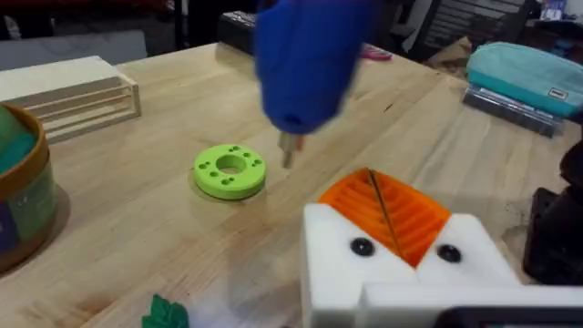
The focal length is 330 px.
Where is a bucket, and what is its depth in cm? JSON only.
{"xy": [19, 186], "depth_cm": 24.8}
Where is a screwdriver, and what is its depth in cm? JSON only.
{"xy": [305, 63], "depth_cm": 11.0}
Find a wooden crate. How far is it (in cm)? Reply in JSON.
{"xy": [63, 91], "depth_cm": 42.4}
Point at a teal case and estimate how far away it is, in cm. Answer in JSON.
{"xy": [523, 67], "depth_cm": 69.6}
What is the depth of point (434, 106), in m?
0.707
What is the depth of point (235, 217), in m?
0.370
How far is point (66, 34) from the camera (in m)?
1.318
